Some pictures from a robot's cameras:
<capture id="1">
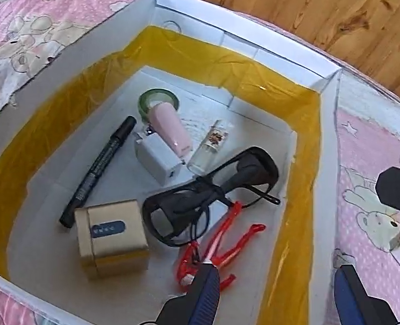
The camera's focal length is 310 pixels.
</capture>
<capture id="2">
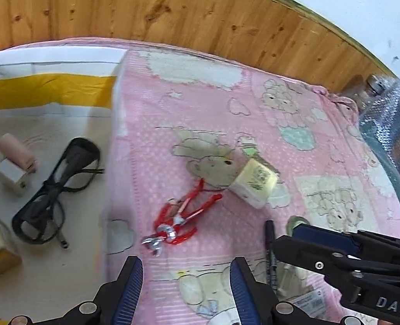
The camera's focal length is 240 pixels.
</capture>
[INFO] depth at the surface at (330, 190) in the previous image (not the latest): 20 cm
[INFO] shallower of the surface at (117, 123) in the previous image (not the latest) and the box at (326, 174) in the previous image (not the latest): The box at (326, 174) in the previous image (not the latest)
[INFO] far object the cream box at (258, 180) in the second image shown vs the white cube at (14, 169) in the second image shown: The cream box
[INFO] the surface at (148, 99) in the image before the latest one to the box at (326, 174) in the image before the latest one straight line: 23 cm
